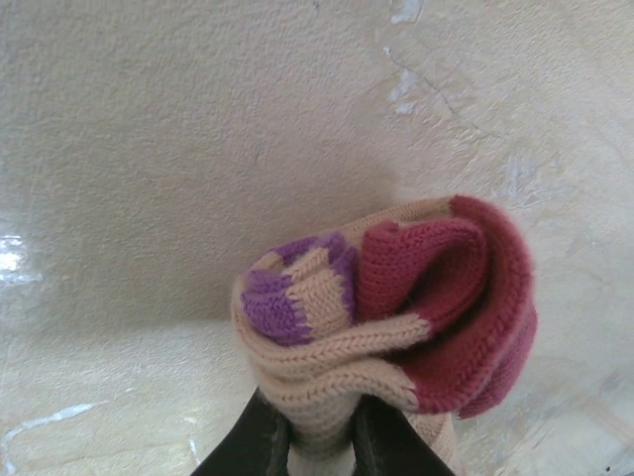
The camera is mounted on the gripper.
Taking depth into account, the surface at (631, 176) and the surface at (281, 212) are 5.9 in apart.
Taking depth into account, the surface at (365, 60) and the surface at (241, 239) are 2.1 in apart.
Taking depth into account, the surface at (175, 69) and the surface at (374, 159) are 2.1 in apart.
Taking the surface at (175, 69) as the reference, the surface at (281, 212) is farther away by 0.9 in.
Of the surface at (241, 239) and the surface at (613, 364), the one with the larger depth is the surface at (613, 364).
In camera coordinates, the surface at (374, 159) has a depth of 4.1 in.
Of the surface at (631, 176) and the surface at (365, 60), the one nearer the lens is the surface at (365, 60).
